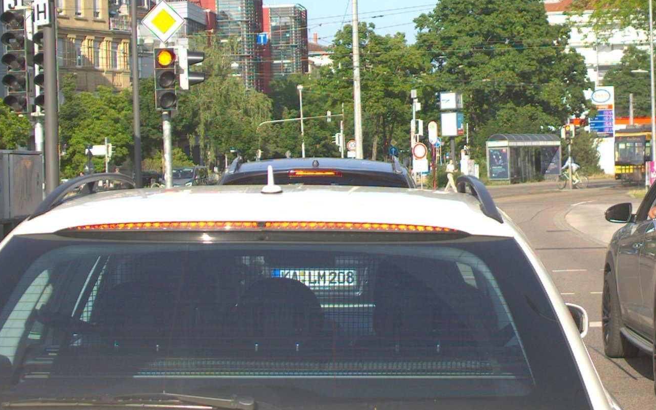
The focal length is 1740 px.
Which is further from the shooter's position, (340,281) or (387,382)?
(340,281)

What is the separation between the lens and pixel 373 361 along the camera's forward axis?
3.48 m

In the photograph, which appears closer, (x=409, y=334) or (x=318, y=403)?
(x=318, y=403)

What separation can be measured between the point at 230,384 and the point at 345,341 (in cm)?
25

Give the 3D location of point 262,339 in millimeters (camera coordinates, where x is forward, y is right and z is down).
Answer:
(3425, -128, 262)

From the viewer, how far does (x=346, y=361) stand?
3448mm

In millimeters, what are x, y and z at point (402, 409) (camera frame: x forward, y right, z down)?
(3433, 146, 400)

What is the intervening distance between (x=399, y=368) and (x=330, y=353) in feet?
0.66

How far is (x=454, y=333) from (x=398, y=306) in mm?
128

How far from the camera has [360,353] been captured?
341 centimetres

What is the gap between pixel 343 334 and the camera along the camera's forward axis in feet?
11.7

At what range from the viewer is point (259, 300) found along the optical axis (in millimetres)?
3521

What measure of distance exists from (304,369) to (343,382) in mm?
98

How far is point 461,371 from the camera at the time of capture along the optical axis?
3.40m

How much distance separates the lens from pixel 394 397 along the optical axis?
3762 mm

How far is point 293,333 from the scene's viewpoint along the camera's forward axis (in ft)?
11.4

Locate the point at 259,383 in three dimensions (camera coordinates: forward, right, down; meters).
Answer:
(3.50, -0.14, 0.36)

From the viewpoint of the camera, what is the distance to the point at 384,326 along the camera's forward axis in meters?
3.55

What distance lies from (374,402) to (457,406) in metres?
0.16

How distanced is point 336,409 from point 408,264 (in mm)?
477

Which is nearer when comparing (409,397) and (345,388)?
(345,388)
